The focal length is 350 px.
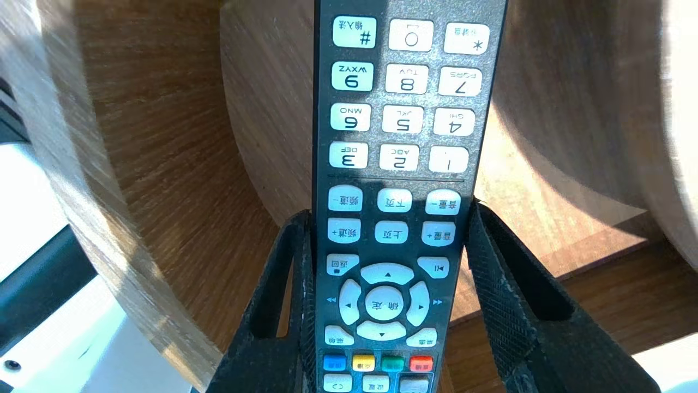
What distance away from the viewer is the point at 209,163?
6.31 inches

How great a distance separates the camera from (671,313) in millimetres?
178

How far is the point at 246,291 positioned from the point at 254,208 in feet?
0.165

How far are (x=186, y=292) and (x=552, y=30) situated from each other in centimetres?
19.1

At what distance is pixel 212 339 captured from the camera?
0.130 m

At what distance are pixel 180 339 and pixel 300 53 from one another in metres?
0.136

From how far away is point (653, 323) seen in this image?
17.9 centimetres

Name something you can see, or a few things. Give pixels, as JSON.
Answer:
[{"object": "round table", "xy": [262, 109]}, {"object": "black remote control", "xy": [401, 136]}]

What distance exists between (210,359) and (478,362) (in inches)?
6.69

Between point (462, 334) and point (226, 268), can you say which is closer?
point (226, 268)

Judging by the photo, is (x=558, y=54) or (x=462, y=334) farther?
(x=462, y=334)

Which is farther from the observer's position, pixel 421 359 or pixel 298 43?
pixel 298 43

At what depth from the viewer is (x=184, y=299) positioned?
0.125 m

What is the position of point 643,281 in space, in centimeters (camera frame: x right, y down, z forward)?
(16.5, 4.8, 19.5)

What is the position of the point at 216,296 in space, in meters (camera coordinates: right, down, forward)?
(-0.054, 0.040, 0.141)

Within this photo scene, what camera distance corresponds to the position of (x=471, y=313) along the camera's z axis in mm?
243

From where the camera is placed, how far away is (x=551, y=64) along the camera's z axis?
16.4 centimetres

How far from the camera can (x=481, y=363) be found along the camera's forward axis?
0.728 feet
